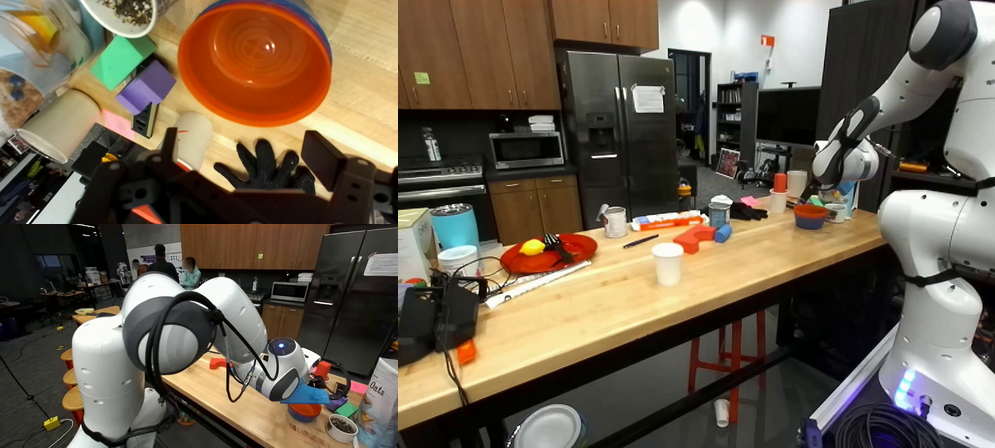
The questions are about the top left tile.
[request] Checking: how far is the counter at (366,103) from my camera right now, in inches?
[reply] about 9.0 inches
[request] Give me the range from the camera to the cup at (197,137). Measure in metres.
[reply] about 0.325 metres
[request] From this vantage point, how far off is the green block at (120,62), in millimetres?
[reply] about 270 millimetres
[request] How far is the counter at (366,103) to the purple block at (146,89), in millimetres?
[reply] about 235 millimetres
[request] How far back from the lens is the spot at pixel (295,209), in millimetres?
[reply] about 85 millimetres
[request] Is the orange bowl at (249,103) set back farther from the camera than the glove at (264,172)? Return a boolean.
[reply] false
